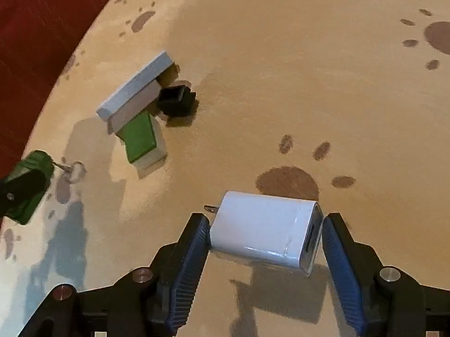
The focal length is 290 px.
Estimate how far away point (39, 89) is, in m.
0.34
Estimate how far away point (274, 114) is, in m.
0.20
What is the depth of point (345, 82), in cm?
19.9
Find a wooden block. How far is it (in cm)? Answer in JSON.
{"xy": [149, 73], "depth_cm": 24.2}
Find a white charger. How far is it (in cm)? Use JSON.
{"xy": [255, 228], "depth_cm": 11.2}
